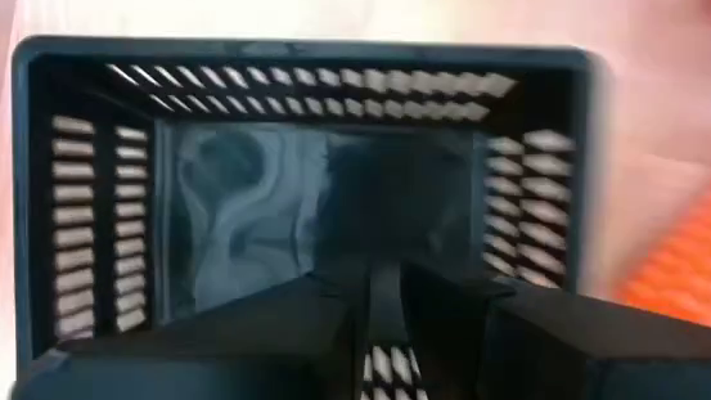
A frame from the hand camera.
Operator: Is the point at (261, 232) farther from the camera than the point at (19, 66), or is it the other way around?
Robot: The point at (261, 232), I'd say.
Operator: At what distance from the camera does the point at (247, 144) appear? Answer in m.
Robot: It's 0.190 m away.
Operator: depth check: the point at (507, 0) beyond the point at (57, 232)? Write 1 for yes and 0 for no.
Robot: 1
Operator: How much distance separates the camera from the point at (378, 234)? Answer in m.
Robot: Estimated at 0.192 m.
Operator: Between the point at (247, 144) and the point at (378, 234), what's the distance? Answer in m.
Robot: I'd say 0.073 m.
